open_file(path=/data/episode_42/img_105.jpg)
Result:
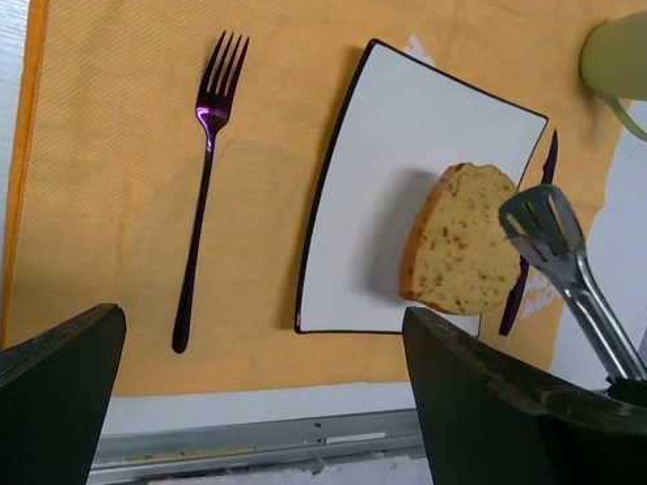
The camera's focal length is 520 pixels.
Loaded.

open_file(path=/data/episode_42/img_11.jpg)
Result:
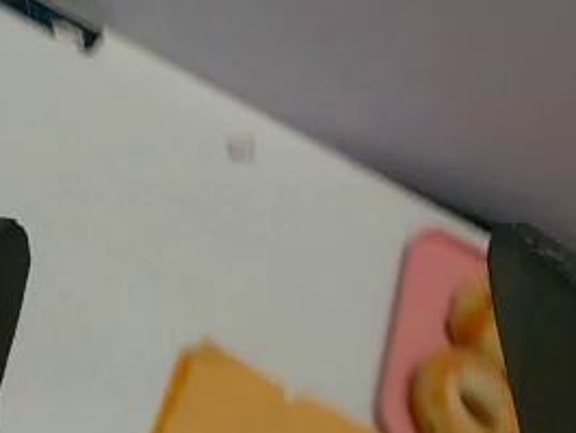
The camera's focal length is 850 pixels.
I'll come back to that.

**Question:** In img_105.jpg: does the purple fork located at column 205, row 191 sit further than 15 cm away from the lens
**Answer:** yes

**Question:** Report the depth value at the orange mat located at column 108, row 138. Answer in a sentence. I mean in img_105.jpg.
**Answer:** It's roughly 29.4 cm from the lens.

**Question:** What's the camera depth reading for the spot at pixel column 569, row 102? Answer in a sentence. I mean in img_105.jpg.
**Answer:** I'd estimate 52.2 cm.

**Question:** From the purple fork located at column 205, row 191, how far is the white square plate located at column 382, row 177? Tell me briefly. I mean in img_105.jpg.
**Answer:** Approximately 14.0 cm.

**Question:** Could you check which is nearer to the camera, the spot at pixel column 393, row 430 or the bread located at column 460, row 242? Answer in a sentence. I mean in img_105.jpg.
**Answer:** The bread located at column 460, row 242 sits closer.

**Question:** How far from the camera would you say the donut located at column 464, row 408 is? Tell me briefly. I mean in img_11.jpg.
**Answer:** 64.2 cm from the camera.

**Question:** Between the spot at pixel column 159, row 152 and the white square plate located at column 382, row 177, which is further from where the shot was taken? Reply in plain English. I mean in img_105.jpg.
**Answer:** The white square plate located at column 382, row 177, by depth.

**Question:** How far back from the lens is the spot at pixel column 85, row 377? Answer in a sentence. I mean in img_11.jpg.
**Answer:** It's roughly 56.4 cm from the lens.

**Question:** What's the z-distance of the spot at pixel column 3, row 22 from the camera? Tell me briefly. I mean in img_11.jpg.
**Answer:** 69.8 cm, roughly.

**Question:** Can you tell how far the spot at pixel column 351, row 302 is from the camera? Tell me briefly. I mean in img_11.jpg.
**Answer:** About 69.2 cm.

